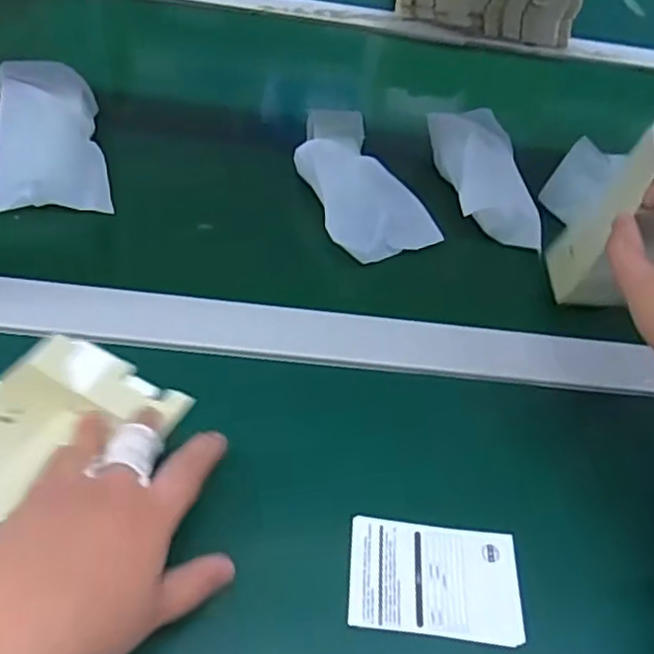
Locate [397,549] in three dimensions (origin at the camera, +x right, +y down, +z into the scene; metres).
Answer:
(0.037, 0.117, 0.356)

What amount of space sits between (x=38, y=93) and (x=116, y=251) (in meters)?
0.127

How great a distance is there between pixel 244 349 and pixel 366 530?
0.140 metres

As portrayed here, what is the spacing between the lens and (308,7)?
0.716 metres

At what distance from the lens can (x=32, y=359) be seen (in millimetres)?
393

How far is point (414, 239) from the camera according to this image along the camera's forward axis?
496 mm

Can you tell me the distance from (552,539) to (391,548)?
159 mm

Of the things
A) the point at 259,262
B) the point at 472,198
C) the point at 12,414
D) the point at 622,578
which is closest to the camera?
the point at 12,414

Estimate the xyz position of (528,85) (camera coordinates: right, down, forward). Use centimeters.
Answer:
(23.2, -27.9, 77.5)

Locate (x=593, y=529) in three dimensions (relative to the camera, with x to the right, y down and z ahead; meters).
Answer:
(0.175, 0.133, 0.443)

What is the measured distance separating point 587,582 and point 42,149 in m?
0.473

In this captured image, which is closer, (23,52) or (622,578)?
(622,578)

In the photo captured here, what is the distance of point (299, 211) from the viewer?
0.567m

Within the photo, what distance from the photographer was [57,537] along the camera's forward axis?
256mm

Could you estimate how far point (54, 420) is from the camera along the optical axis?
371 mm

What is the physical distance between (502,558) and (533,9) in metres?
0.597

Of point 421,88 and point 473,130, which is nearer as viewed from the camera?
point 473,130

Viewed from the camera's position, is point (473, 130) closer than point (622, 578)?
No

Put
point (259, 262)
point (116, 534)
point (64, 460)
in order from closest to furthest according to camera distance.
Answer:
point (116, 534) < point (64, 460) < point (259, 262)

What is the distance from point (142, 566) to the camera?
278 millimetres

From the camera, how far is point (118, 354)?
15.95 inches

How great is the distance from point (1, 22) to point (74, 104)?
11.27 inches

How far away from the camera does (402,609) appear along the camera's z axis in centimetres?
33.6
